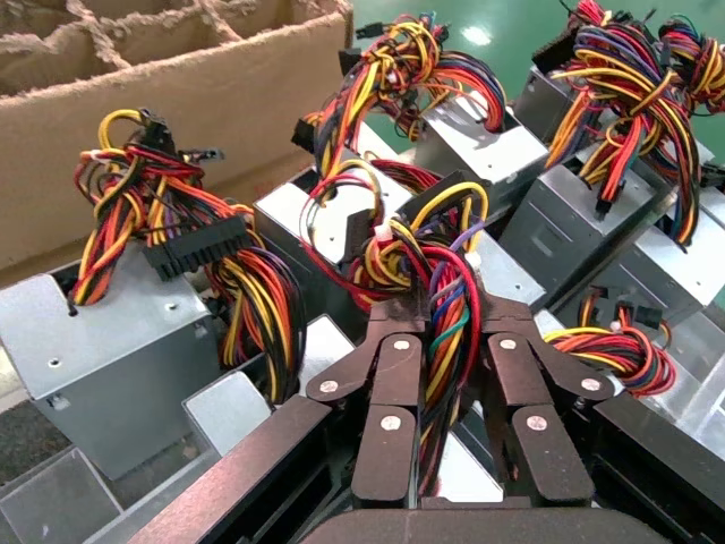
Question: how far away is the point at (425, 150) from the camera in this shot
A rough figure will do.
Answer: 376 mm

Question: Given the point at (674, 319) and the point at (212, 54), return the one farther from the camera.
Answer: the point at (212, 54)

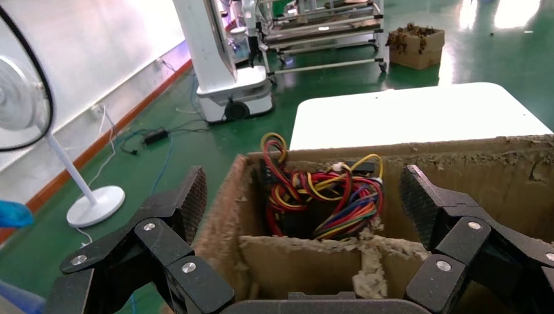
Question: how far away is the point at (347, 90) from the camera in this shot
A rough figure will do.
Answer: 2680 mm

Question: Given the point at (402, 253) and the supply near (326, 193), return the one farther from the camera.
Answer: the supply near (326, 193)

